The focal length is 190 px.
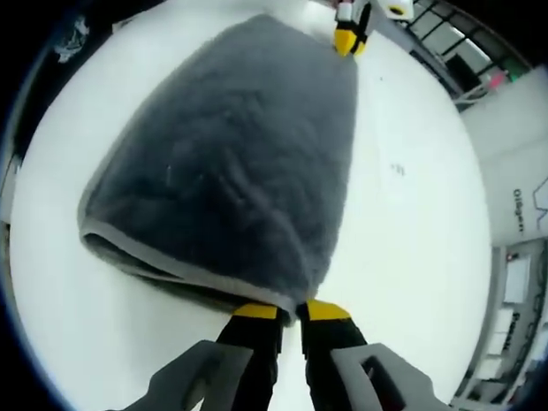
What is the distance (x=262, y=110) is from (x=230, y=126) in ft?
0.12

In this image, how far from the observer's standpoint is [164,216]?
10.9 cm

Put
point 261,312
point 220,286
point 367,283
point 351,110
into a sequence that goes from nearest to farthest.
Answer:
point 261,312, point 220,286, point 367,283, point 351,110

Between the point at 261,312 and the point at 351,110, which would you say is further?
the point at 351,110

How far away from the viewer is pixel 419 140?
23.4cm

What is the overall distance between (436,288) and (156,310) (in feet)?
1.11

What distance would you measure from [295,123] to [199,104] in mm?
89

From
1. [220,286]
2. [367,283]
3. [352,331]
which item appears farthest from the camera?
[367,283]

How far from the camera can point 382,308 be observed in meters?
0.15

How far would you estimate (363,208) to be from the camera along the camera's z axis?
0.17 m

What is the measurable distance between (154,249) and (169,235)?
0.58 inches

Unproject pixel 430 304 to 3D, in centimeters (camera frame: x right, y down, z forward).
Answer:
(21.9, 13.9, 16.6)

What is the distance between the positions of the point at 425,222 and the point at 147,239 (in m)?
0.30

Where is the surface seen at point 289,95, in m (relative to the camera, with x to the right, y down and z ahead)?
(0.014, -0.110, 0.164)

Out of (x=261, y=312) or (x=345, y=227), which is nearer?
(x=261, y=312)

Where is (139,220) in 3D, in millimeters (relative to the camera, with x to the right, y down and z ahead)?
(-93, 9, 104)

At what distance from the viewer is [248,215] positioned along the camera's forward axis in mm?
122

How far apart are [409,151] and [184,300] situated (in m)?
0.32

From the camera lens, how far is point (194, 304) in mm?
112

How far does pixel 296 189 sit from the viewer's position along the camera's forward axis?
140mm

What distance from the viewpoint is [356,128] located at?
7.55 inches

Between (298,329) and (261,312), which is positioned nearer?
(261,312)

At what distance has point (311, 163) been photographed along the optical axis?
0.15 metres
